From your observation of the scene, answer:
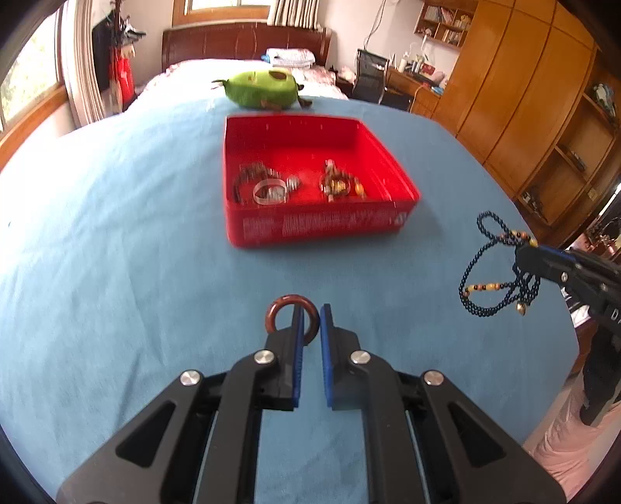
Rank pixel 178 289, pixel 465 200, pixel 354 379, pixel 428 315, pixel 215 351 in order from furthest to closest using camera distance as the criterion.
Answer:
pixel 465 200 > pixel 428 315 > pixel 178 289 > pixel 215 351 > pixel 354 379

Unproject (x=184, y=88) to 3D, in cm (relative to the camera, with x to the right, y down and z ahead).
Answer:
(-98.3, -129.2, 131.1)

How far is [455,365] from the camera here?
9.44 inches

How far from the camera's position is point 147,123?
16.76 inches

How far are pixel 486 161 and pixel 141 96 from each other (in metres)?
2.80

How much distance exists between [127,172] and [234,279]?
0.31 metres

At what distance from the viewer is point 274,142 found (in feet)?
1.32

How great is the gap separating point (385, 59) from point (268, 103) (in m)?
1.83

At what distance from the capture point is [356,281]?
282 millimetres

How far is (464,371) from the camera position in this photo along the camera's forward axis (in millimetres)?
237

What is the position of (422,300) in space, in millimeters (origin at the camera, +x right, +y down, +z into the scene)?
(145, 58, 284)

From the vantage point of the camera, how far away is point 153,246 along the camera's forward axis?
25.3 cm

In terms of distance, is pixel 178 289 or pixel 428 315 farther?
pixel 428 315

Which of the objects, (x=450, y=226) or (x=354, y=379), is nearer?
(x=354, y=379)

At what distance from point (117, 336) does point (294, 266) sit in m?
0.23

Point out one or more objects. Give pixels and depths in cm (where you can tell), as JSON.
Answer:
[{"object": "brown ring", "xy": [289, 301]}, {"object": "blue cloth", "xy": [117, 240], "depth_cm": 24.4}]

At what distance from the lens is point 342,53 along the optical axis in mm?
2054

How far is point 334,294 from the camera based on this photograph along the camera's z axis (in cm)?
26.7
